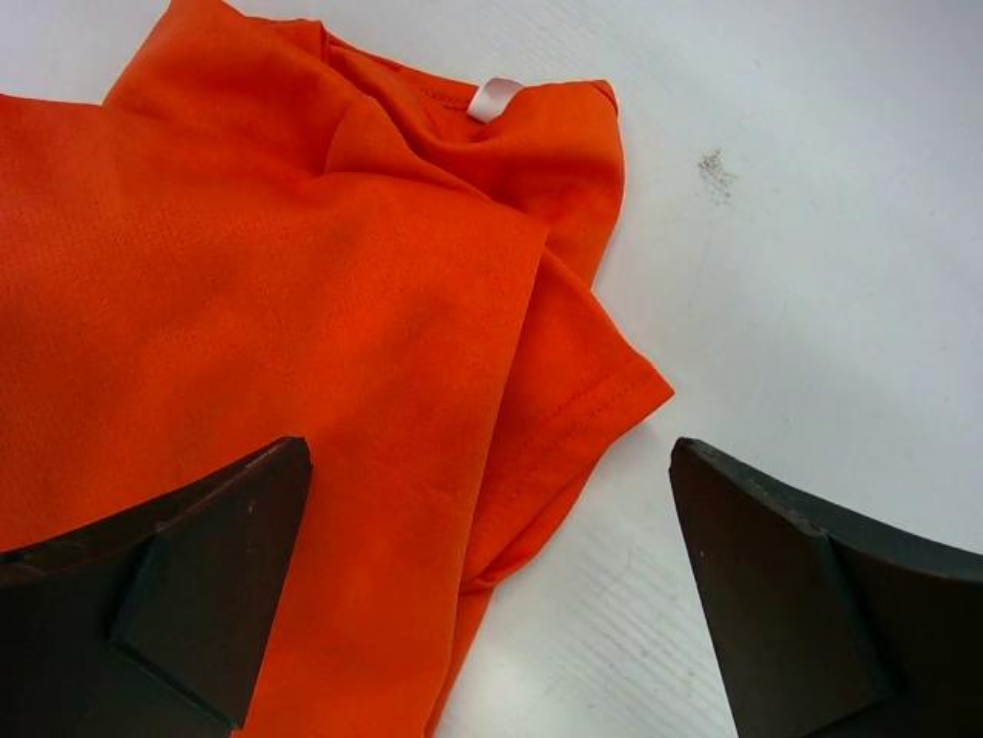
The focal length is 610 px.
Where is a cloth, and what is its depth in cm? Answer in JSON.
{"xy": [278, 242], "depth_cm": 15.7}
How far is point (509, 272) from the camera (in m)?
0.175
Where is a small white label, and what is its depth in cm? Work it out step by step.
Pixel: (496, 93)
Opposite edges: (475, 118), (507, 80)
Apparent size = √((507 − 475)² + (118 − 80)²) = 50 px
Physical size ≈ 1.8 cm
Depth = focal length × physical size / apparent size = 610 × 1.8 / 50 = 22.0 cm
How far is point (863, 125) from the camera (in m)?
0.252
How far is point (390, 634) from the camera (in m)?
0.165
